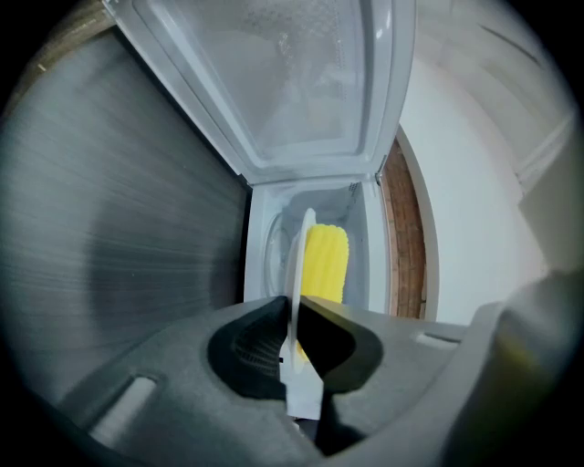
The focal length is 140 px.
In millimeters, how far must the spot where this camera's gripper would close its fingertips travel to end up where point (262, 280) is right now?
138

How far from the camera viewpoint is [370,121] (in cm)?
12.1

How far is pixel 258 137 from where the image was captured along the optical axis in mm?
162

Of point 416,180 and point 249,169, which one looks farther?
point 416,180

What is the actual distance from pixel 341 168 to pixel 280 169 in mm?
99

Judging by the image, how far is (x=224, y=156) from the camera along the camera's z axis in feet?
0.600

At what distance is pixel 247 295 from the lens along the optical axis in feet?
0.729

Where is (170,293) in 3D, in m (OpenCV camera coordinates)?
(-0.135, 0.068, 0.115)

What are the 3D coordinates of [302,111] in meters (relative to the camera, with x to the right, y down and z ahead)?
(0.012, -0.138, 0.128)

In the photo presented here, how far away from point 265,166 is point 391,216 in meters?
0.702

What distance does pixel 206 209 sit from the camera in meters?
0.173

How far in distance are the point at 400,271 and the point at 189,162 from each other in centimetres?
83.2

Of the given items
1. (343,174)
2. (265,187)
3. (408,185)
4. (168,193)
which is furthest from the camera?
(408,185)

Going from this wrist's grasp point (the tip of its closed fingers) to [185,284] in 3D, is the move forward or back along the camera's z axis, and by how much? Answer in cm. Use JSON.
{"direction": "forward", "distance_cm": 2.7}

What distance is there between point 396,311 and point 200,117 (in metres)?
0.912

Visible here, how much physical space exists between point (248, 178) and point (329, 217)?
0.293 metres

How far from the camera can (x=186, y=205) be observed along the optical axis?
0.141m

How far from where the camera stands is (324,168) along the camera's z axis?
0.673 feet

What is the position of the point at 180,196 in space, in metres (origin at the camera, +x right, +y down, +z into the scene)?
(-0.130, -0.041, 0.132)

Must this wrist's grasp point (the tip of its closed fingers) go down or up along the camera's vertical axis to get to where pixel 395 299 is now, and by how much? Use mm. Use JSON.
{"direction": "down", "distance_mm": 279}

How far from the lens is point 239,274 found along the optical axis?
0.243 metres

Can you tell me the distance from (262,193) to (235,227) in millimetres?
82

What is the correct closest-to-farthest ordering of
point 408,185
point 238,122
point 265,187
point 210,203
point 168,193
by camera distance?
point 168,193 < point 238,122 < point 210,203 < point 265,187 < point 408,185

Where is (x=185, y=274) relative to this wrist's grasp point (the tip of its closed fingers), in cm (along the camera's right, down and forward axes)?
(-13.7, -0.2, 2.8)

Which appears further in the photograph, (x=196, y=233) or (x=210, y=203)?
(x=210, y=203)

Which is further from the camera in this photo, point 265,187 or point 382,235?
point 265,187

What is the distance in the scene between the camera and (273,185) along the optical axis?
254 mm
